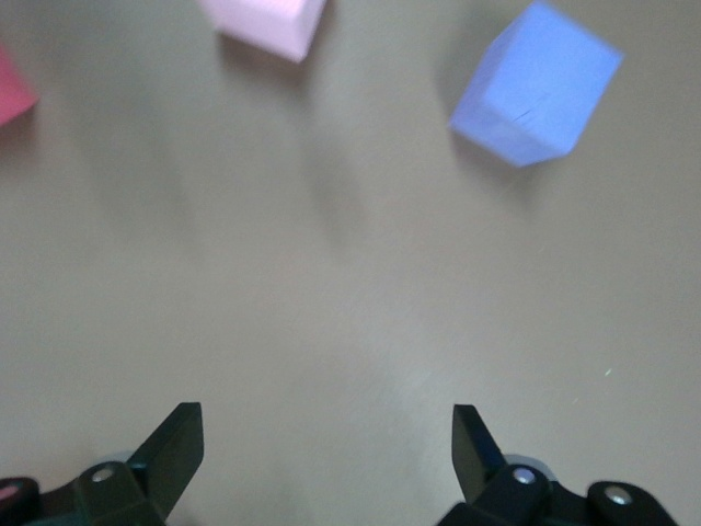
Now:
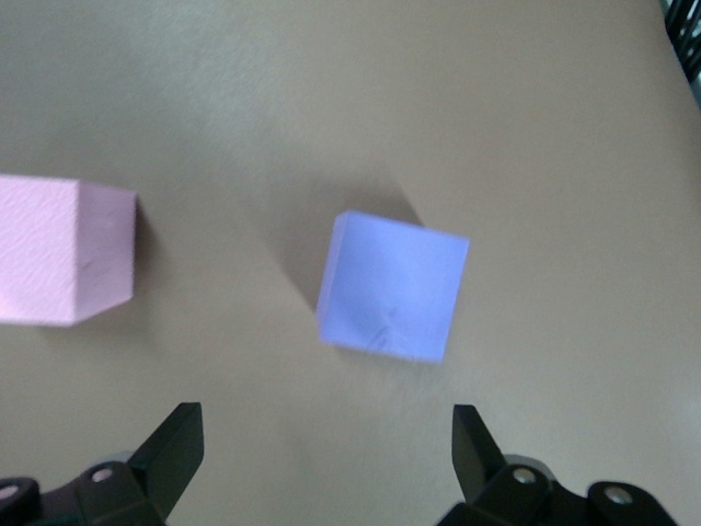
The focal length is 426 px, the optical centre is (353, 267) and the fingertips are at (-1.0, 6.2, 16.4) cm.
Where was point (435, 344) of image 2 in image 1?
[569, 134]
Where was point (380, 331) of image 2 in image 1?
[529, 110]
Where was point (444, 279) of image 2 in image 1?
[591, 83]
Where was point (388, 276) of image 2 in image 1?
[548, 65]
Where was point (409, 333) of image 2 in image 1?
[551, 119]
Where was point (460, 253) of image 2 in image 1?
[611, 64]
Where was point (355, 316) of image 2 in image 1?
[513, 90]
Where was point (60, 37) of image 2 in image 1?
out of view
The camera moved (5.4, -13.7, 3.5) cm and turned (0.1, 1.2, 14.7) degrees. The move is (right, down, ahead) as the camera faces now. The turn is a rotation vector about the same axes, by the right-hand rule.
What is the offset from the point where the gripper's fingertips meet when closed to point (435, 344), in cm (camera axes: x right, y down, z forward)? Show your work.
Match in image 1: (569, 134)
Lens distortion: small
Corrected for the turn = (569, 134) rotated by (-0.1, -1.2, -14.7) degrees = (518, 87)
Disparity in y = 87 - 344 = -257 px
Pixels from centre = 87 - 267 = -180 px
Depth = (focal length * move down - pixels from centre * move ahead) / disparity = (426 * (-13.7) - (-180) * 3.5) / (-257) = (-5836.2 - (-630)) / (-257) = -5206.2 / (-257) = 20.3 cm
Right of the camera = (x - centre x) * depth / focal length = (435 - 353) * 20.3 / 426 = 3.9 cm
Down from the camera = (y - centre y) * depth / focal length = (344 - 267) * 20.3 / 426 = 3.7 cm
From the fingertips = (right, down, depth) - fingertips = (3.9, 3.7, 20.3) - (-1.0, 6.2, 16.4) = (4.9, -2.5, 3.9) cm
Between the fingers? no
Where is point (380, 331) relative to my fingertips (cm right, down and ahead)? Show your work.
Match in image 1: (529, 110)
Lens distortion: small
Corrected for the turn = (529, 110) rotated by (-0.1, -1.2, -14.7) degrees = (474, 74)
Disparity in y = 74 - 331 = -257 px
Pixels from centre = 74 - 267 = -193 px
Depth = (focal length * move down - pixels from centre * move ahead) / disparity = (426 * (-13.7) - (-193) * 3.5) / (-257) = (-5836.2 - (-675.5)) / (-257) = -5160.7 / (-257) = 20.1 cm
Right of the camera = (x - centre x) * depth / focal length = (380 - 353) * 20.1 / 426 = 1.3 cm
Down from the camera = (y - centre y) * depth / focal length = (331 - 267) * 20.1 / 426 = 3.0 cm
From the fingertips = (right, down, depth) - fingertips = (1.3, 3.0, 20.1) - (-1.0, 6.2, 16.4) = (2.3, -3.2, 3.7) cm
Between the fingers? no
